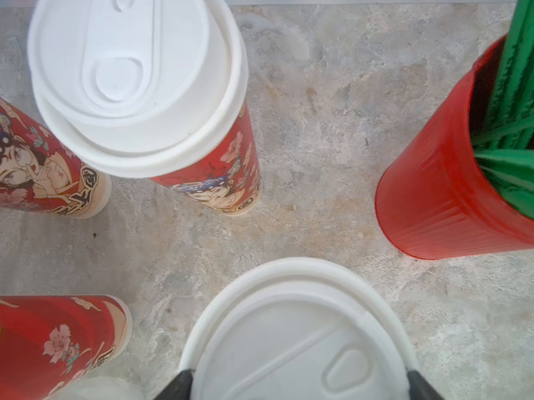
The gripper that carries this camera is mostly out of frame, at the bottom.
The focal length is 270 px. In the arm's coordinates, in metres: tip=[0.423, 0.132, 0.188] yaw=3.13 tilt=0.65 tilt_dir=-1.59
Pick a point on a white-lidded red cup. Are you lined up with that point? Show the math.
White-lidded red cup: pixel (140, 66)
Where the gripper would land if it went straight down: (305, 386)
Offset right in the image ≈ -0.064 m
Offset up in the image ≈ 0.109 m
Image right, in the arm's axes = (cos(yaw), sin(yaw)) = (cos(3.13), sin(3.13)) = (-1.000, 0.012)
Image up, in the arm's axes = (-sin(yaw), cos(yaw)) = (-0.012, -1.000)
Move = offset right × image right + offset up × image up = -0.064 × (-1.000, 0.012) + 0.109 × (-0.012, -1.000) = (0.063, -0.110) m
Goal = tip + move = (0.423, 0.132) + (0.063, -0.110) = (0.486, 0.022) m
Distance to move = √(0.063² + (-0.110)²) = 0.127 m
Lined up (within 0.02 m)? 0.127 ≥ 0.02, so no
